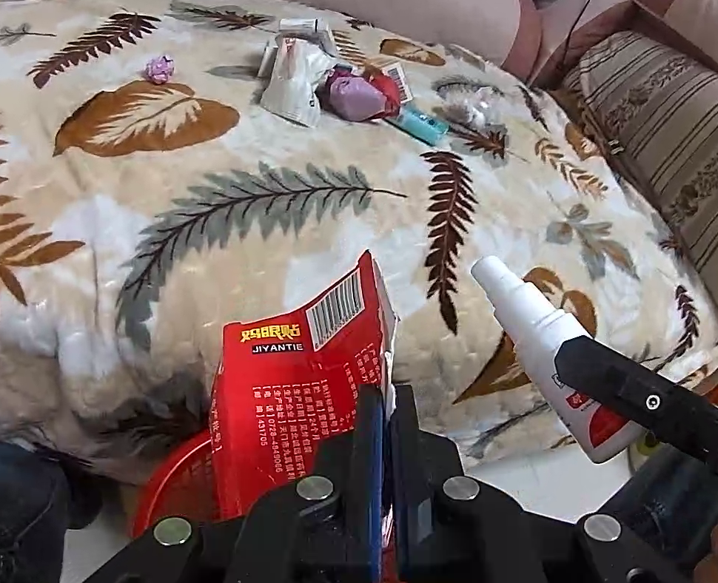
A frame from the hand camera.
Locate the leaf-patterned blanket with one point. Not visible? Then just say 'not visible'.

(92, 183)

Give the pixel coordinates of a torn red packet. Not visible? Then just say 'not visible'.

(306, 375)

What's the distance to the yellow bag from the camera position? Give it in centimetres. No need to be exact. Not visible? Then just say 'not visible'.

not visible

